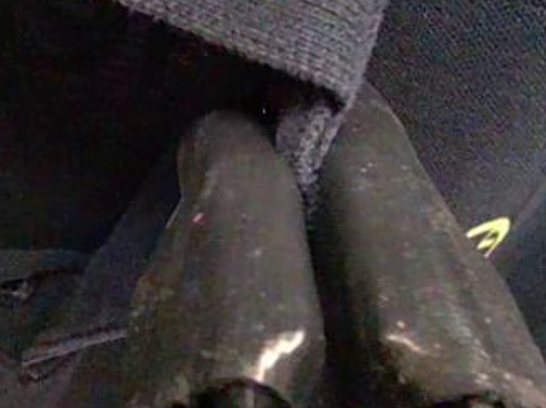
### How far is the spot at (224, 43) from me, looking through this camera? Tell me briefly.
The camera sees the spot at (224, 43) at a depth of 6.6cm.

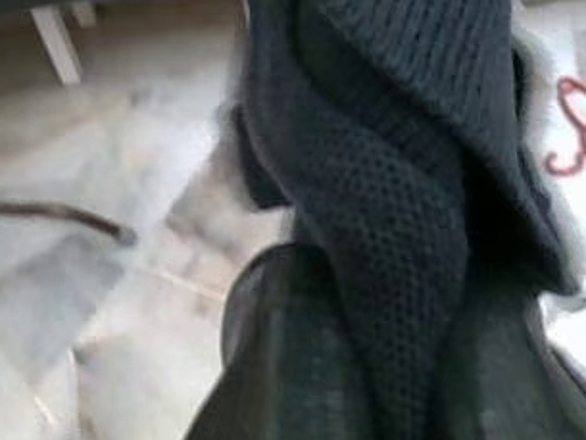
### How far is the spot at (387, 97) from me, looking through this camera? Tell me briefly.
The camera sees the spot at (387, 97) at a depth of 6.9cm.

